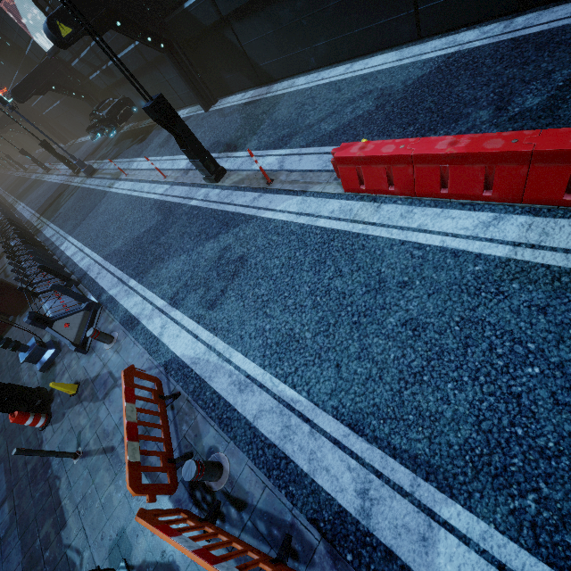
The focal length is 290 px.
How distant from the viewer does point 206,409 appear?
464cm

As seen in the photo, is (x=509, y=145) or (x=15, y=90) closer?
(x=509, y=145)

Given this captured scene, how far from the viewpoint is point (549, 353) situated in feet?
9.64

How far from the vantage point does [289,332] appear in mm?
4629

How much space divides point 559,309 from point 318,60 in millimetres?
9652

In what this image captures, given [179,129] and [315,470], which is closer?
[315,470]

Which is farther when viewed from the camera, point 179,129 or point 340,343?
point 179,129

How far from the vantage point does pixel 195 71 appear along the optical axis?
38.8 ft

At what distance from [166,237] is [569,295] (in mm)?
8665

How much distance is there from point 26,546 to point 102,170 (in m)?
17.6

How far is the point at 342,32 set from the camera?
798cm

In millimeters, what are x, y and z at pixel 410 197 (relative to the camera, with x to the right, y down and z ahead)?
(2110, -1479, 4805)

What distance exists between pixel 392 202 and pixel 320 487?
440 centimetres

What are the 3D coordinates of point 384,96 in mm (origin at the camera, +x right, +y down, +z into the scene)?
(2332, -4423, 6691)

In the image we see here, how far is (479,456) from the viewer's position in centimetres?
280

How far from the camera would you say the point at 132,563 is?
3947 mm

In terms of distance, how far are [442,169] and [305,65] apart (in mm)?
7851

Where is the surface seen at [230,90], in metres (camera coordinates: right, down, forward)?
(-2.35, -8.36, 12.24)

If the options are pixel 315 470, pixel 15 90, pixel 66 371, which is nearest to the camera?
pixel 315 470

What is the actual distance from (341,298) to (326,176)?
3.09m

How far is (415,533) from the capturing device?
275cm

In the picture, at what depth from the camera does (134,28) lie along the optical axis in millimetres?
10195

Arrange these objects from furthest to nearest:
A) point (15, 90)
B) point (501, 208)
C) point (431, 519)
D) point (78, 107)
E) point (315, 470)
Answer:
point (78, 107)
point (15, 90)
point (501, 208)
point (315, 470)
point (431, 519)
